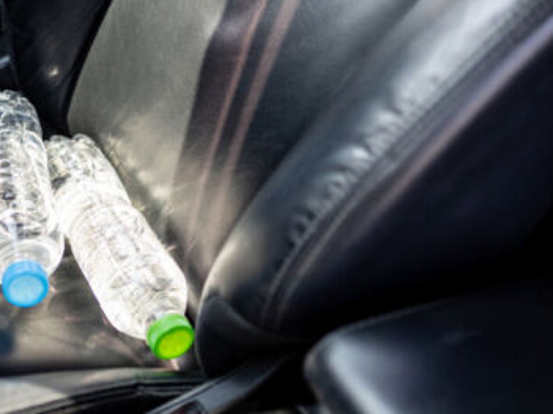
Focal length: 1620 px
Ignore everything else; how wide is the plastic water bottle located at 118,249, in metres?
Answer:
0.063
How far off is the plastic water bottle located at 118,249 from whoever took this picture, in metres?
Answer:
1.270
